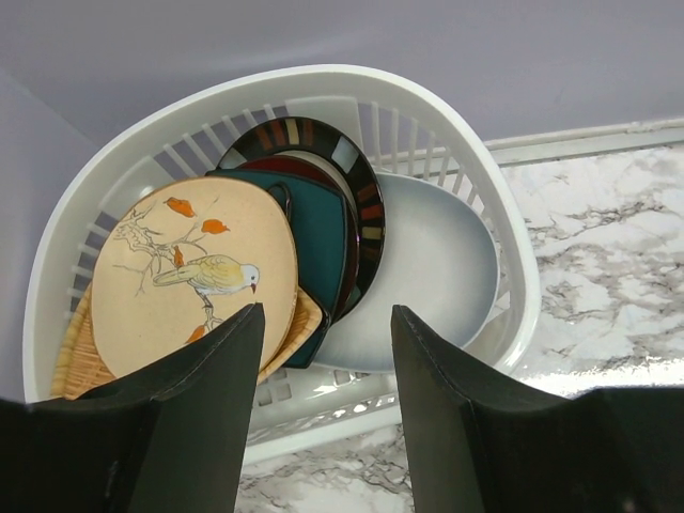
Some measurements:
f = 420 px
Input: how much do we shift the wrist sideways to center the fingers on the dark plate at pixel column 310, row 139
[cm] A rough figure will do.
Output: 3 centimetres to the left, approximately.
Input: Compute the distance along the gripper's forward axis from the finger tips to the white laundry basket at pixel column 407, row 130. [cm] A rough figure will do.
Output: Estimated 26 centimetres.
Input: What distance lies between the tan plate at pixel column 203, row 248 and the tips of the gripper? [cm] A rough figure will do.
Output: The fingertips are 27 centimetres from the tan plate at pixel column 203, row 248.
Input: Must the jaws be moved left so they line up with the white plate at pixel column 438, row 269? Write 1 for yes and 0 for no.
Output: 0
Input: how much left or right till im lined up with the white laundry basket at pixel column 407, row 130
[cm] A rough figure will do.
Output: 7 centimetres to the right, approximately.
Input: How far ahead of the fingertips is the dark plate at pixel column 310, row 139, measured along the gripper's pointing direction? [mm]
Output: 281 millimetres forward.
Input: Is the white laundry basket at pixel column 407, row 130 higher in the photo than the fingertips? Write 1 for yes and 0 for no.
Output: 1.
